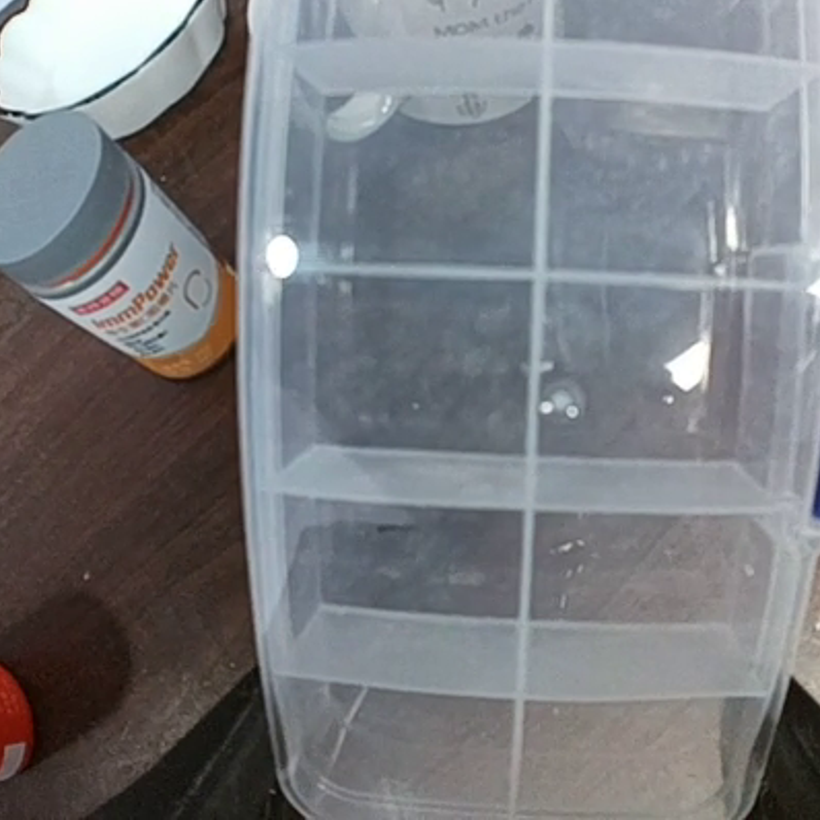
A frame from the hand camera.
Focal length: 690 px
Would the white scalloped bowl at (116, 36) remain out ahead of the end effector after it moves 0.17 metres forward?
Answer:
Yes.
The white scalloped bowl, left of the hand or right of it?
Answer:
Left.
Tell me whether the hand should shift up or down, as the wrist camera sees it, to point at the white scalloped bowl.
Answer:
Up.
